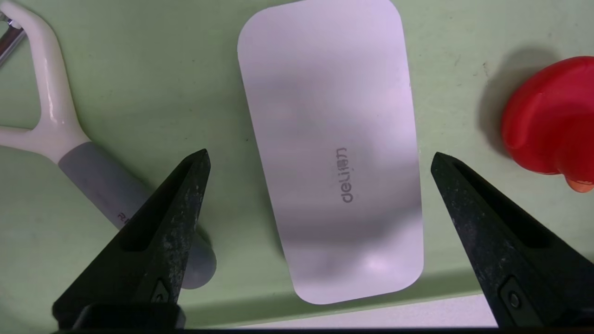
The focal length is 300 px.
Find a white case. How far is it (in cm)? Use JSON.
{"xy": [334, 148], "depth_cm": 11.3}
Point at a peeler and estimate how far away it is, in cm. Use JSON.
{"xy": [69, 148], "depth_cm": 12.8}
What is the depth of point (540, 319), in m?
0.067
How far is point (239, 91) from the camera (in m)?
0.137
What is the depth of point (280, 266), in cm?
16.3
